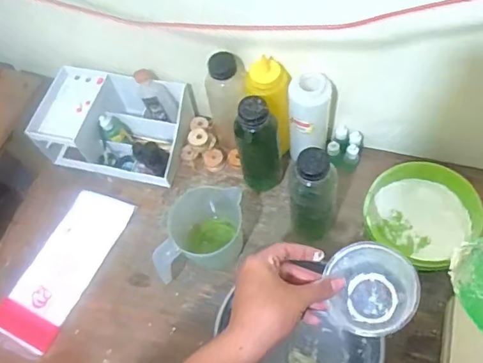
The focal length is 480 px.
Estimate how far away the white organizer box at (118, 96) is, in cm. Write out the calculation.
Opposite edges: (36, 109), (185, 139)
Physical size: about 25.8 cm
Apparent size = sqrt((185 - 36)^2 + (139 - 109)^2) = 152 px
Distance = focal length * physical size / apparent size = 480 * 25.8 / 152 = 81.5 cm
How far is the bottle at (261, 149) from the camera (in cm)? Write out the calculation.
Opposite edges: (251, 95), (262, 191)
Physical size: about 14.2 cm
Apparent size = sqrt((262 - 251)^2 + (191 - 95)^2) = 97 px
Distance = focal length * physical size / apparent size = 480 * 14.2 / 97 = 70.3 cm
